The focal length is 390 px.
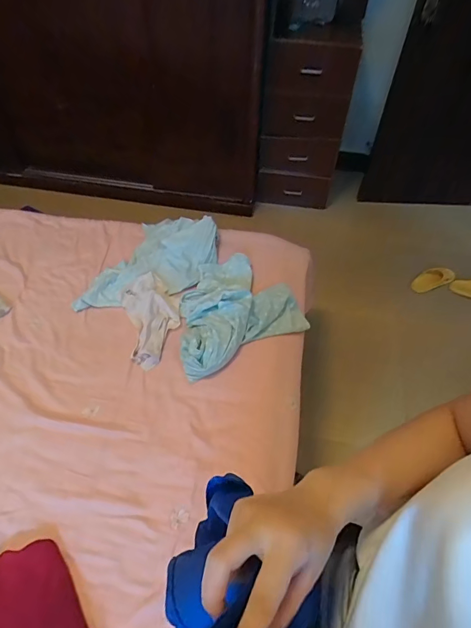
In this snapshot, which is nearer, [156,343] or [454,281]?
[156,343]

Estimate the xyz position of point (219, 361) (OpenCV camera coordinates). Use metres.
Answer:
(-0.037, 0.115, 0.938)

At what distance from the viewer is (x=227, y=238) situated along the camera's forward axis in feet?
4.117

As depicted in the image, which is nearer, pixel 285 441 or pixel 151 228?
pixel 285 441

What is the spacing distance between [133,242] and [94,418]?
0.607m

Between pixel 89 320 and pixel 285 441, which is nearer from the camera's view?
pixel 285 441

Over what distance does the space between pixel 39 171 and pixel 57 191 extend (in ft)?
0.446

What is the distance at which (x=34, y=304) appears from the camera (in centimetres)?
107.5

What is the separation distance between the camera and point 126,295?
3.528ft

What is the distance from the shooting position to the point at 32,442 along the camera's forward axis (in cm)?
84.4

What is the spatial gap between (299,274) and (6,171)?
168.3cm

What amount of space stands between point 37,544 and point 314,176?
189.0 centimetres

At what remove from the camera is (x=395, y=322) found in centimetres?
184.2

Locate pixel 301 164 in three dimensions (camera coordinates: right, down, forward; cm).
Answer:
(32.8, -73.6, 192.4)

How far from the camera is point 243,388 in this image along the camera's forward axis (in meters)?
0.938

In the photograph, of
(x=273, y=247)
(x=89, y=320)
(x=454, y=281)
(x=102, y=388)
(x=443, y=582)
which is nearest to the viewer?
(x=443, y=582)

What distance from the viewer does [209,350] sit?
0.928 m

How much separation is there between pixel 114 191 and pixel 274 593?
84.46 inches

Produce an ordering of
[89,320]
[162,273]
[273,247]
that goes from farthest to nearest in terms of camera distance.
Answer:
[273,247] > [162,273] > [89,320]

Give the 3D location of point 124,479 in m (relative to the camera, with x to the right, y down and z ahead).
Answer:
(-0.229, 0.341, 0.801)

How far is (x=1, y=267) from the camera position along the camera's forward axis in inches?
45.13

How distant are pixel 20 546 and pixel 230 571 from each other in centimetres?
68.2

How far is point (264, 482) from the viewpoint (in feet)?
2.682
